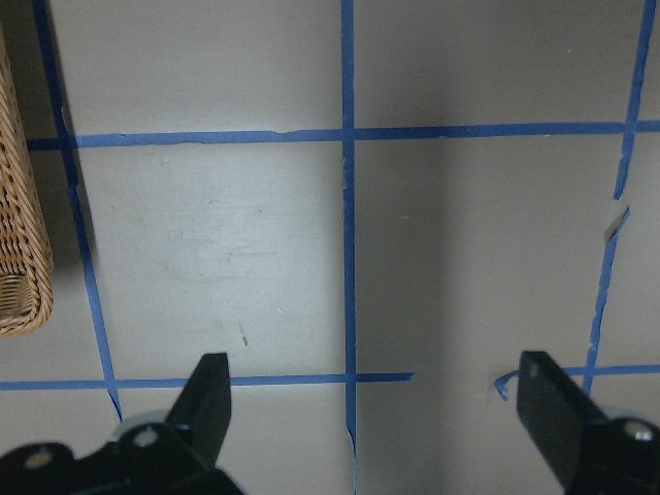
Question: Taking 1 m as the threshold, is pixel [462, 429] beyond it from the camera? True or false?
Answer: false

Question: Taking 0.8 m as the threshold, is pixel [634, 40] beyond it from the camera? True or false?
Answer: false

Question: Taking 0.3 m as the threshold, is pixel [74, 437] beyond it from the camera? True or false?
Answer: true

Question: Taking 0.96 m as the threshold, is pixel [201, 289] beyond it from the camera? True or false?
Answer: false

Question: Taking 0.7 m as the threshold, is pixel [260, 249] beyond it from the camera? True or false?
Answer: false

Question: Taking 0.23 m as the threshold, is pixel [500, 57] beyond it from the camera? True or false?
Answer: true

